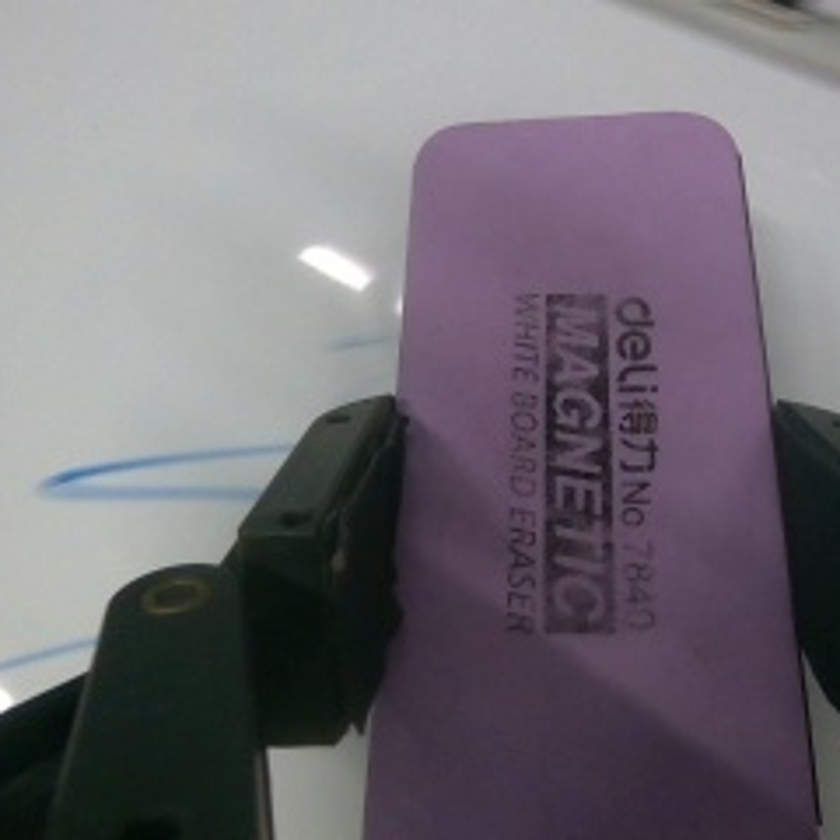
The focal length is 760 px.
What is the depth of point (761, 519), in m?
0.08
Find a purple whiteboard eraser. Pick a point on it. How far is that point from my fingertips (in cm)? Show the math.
Where the fingertips would meet: at (566, 464), depth ≈ 11.2 cm
Purple whiteboard eraser: at (593, 708), depth ≈ 7.9 cm
Forward = object depth - fingertip depth = 7.9 - 11.2 = -3.3 cm
Right of the fingertips ≈ 0.0 cm
Down from the fingertips ≈ 2.3 cm
Distance = √(forward² + right² + down²) = √((-3.3)² + 0.0² + 2.3²) = 4.0 cm
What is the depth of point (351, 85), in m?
0.16
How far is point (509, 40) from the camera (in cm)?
16.2
